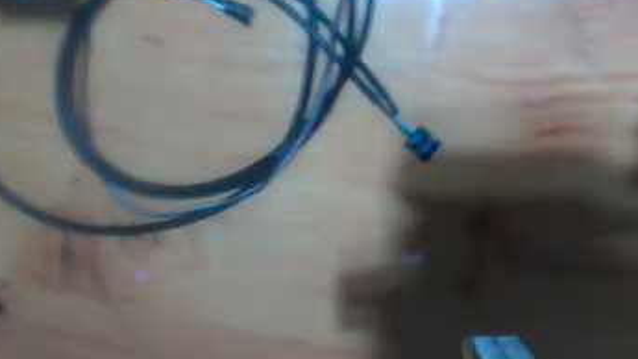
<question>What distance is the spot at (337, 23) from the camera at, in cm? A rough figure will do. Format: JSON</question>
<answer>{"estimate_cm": 41}</answer>
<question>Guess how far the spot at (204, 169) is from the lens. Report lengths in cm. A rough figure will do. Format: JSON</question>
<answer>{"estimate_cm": 44}</answer>
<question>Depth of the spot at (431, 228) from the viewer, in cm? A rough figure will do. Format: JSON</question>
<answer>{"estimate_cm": 43}</answer>
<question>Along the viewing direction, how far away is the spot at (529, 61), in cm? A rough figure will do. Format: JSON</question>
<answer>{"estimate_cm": 40}</answer>
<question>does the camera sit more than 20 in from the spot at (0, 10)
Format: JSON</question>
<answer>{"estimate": false}</answer>
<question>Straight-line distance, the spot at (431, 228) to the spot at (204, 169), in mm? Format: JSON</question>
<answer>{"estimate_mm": 122}</answer>
